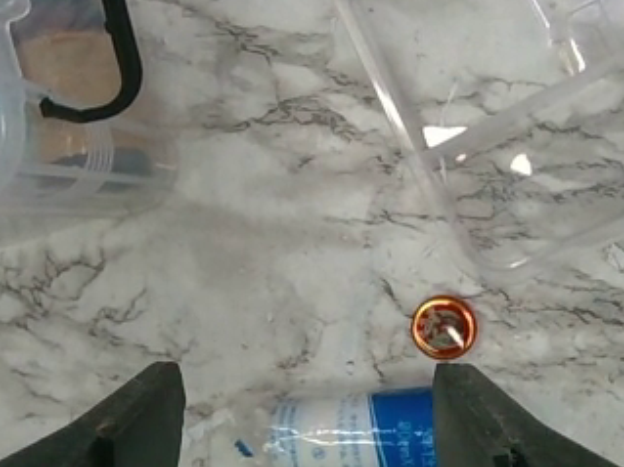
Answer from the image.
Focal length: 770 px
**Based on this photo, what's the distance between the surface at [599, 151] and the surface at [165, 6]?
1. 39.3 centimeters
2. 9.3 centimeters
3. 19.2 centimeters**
3

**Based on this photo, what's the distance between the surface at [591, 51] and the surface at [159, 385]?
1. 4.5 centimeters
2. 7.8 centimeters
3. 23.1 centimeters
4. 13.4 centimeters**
3

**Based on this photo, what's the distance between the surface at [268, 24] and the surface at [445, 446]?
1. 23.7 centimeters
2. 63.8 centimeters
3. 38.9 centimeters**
1

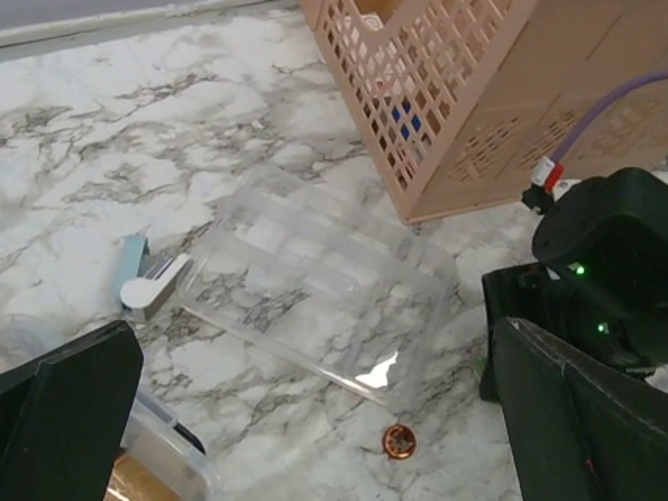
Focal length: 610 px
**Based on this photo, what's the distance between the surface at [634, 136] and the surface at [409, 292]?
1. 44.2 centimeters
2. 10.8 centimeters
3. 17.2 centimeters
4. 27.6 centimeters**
4

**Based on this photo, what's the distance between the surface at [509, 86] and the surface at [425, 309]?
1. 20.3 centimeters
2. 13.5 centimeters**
1

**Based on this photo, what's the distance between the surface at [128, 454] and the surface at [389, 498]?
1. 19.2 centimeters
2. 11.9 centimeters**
1

